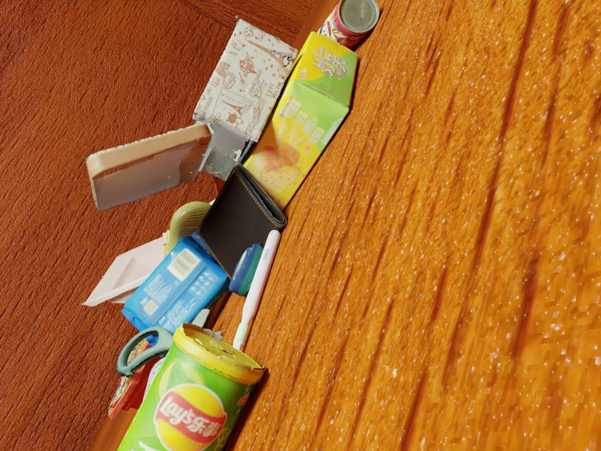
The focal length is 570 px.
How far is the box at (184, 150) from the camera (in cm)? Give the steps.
Edge pixels: (100, 210), (285, 42)
True size ≈ 29.5 cm
Size in pixels = sqrt((285 - 100)^2 + (210 - 42)^2) = 250 px
Depth = focal length * true size / size in pixels = 570 * 29.5 / 250 = 67.3 cm
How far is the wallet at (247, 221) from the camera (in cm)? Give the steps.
Edge pixels: (208, 249), (268, 194)
True size ≈ 9.5 cm
Size in pixels = sqrt((268 - 208)^2 + (249 - 194)^2) = 81 px
Depth = focal length * true size / size in pixels = 570 * 9.5 / 81 = 66.9 cm
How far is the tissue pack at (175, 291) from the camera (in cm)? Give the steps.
Edge pixels: (209, 254), (139, 331)
True size ≈ 14.0 cm
Size in pixels = sqrt((209 - 139)^2 + (331 - 254)^2) = 104 px
Depth = focal length * true size / size in pixels = 570 * 14.0 / 104 = 76.7 cm
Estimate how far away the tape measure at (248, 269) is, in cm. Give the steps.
Edge pixels: (258, 243), (239, 295)
True size ≈ 6.1 cm
Size in pixels = sqrt((258 - 239)^2 + (295 - 243)^2) = 55 px
Depth = focal length * true size / size in pixels = 570 * 6.1 / 55 = 63.2 cm
